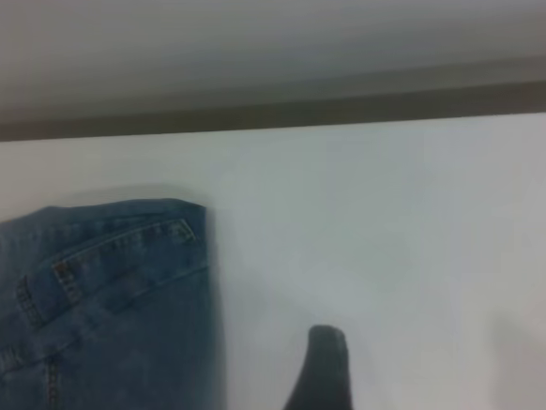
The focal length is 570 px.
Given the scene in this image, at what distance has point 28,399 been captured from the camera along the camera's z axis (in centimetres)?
50.0

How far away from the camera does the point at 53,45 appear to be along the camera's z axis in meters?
0.548

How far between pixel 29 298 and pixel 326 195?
28.7 centimetres

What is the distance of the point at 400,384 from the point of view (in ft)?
1.397

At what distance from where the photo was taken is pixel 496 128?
1.480 ft

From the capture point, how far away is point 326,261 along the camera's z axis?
1.549 feet

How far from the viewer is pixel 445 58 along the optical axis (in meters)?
0.513

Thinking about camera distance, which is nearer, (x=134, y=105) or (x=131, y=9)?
(x=131, y=9)

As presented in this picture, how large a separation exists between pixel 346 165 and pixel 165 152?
183mm

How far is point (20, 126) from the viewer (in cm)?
73.4

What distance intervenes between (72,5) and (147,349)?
0.294m

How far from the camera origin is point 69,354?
50.2 cm

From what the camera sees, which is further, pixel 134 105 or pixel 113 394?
pixel 134 105

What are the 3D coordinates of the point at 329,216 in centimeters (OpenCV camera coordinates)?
(4.8, 1.0, 48.2)

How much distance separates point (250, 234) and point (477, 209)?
7.42 inches

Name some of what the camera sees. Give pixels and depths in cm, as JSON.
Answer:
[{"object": "pants", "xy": [123, 311], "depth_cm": 49.7}]

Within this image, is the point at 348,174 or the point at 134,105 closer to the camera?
the point at 348,174

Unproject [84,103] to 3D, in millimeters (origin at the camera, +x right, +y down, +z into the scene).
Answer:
(-216, -116, 663)
